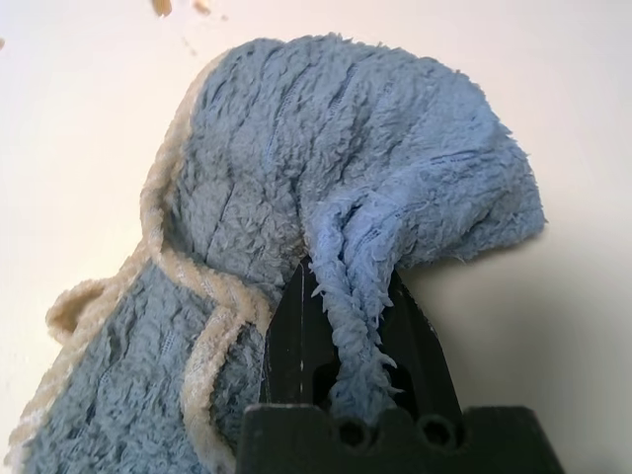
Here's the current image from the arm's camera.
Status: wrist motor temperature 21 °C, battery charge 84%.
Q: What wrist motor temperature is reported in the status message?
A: The reported wrist motor temperature is 21 °C.
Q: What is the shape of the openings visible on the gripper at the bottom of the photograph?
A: Round holes
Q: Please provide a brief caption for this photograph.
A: Fluffy cloth pinched by a robotic gripper
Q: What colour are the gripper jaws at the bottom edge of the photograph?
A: The gripper jaws are black.
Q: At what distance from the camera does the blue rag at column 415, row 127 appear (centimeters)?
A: 10.0 centimeters.
